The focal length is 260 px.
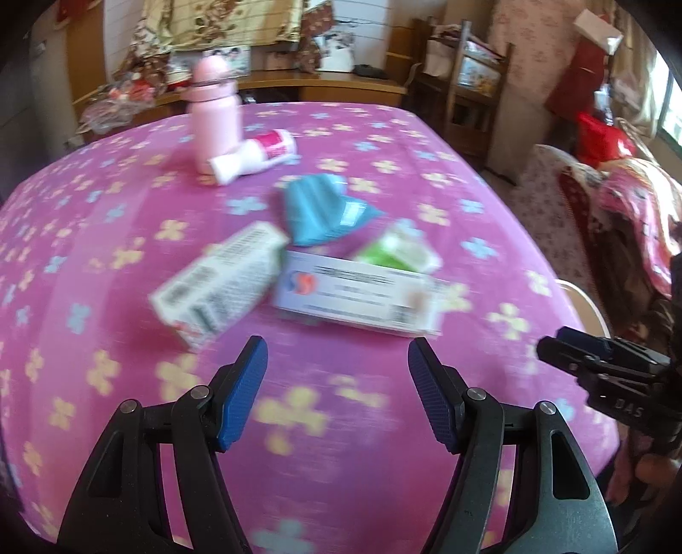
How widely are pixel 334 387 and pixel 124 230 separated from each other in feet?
1.000

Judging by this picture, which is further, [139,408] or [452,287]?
[452,287]

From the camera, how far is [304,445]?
0.481 ft

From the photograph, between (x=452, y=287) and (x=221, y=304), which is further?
(x=452, y=287)

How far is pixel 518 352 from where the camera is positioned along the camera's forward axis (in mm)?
202

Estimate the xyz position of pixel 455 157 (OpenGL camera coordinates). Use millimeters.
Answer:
(239, 246, -452)

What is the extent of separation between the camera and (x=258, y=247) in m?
0.178

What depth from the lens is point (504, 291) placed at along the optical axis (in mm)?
246

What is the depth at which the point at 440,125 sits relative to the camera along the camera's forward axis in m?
1.141

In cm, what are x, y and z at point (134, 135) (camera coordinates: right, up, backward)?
(-51.1, 36.1, -43.8)

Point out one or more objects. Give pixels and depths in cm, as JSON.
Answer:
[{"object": "flat white packet", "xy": [358, 295], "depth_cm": 19.3}, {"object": "white-pink tube", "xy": [256, 155], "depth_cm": 29.8}, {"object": "pink bottle", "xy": [213, 116], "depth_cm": 25.3}, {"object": "white-green carton", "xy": [222, 282], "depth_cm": 15.9}, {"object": "blue pouch", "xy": [323, 210], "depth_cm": 25.4}, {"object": "pink flowered tablecloth", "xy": [383, 141], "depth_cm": 44.0}]

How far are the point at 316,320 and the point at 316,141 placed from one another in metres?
0.339

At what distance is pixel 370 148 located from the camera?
0.412 meters

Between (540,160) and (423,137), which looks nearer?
(423,137)

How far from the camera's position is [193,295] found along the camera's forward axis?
15.0 centimetres

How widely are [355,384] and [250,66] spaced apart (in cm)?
166.5

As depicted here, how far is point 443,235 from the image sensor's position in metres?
0.288

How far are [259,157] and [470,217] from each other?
29.2 centimetres
